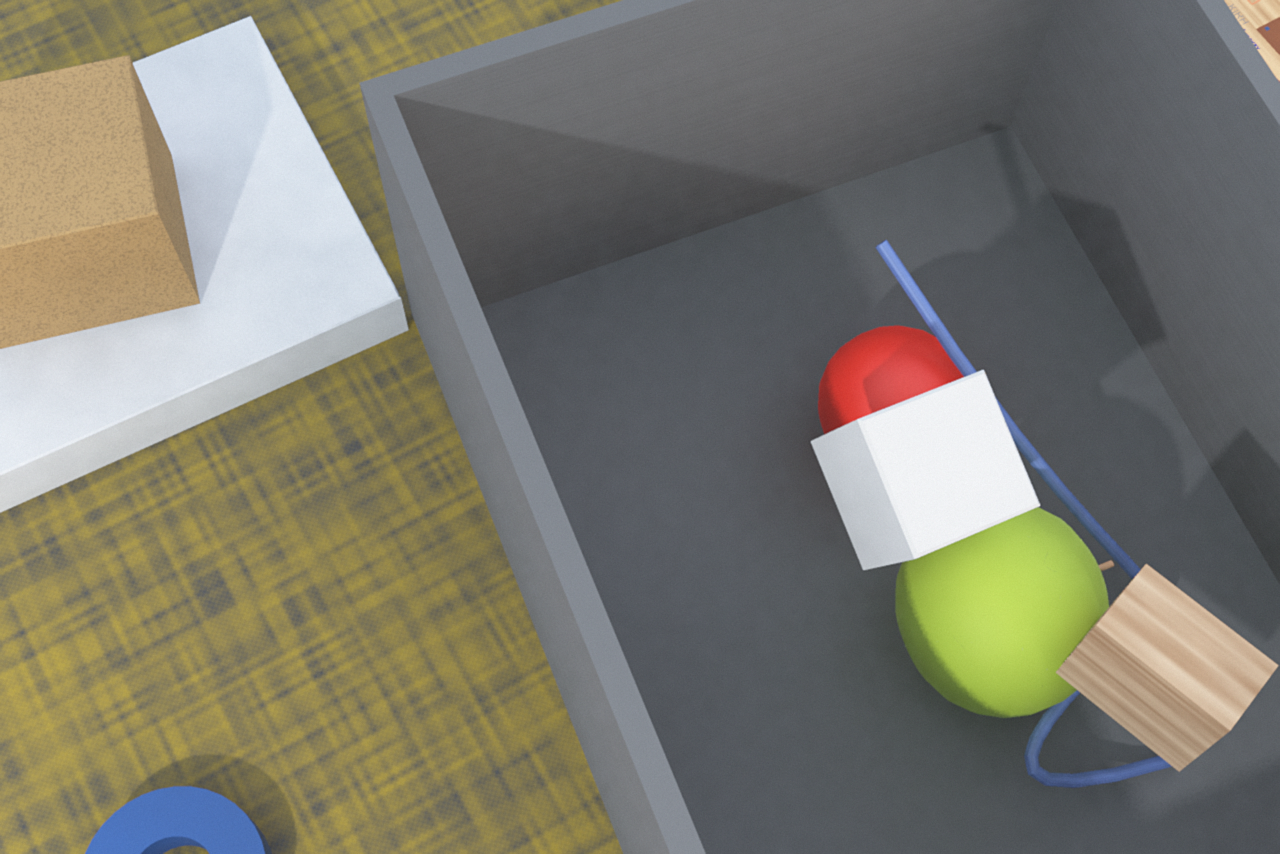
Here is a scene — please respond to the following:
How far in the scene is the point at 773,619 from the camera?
673 millimetres

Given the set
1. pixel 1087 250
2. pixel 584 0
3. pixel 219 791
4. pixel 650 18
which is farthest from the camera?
pixel 584 0

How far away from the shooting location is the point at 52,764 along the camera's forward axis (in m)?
0.646

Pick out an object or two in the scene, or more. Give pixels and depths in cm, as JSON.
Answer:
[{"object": "block", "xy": [1167, 669], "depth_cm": 54.5}]

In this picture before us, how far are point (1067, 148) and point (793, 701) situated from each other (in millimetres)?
272

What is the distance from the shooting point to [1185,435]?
2.328ft

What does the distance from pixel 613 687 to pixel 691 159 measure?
0.275 m

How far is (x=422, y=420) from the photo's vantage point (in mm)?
710

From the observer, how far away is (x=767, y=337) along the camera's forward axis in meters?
0.725

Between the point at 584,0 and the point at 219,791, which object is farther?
the point at 584,0

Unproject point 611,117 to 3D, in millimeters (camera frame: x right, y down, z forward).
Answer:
(-11, -119, 638)

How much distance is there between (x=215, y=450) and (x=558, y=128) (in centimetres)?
20.6

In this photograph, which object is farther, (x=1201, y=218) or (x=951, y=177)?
(x=951, y=177)

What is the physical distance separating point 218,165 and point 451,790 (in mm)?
289

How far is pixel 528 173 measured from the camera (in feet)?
2.131

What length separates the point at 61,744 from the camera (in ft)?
2.131

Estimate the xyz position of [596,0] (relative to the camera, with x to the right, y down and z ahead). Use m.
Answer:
(-0.021, -0.206, 0.803)

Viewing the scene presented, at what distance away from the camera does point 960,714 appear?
65.8 centimetres
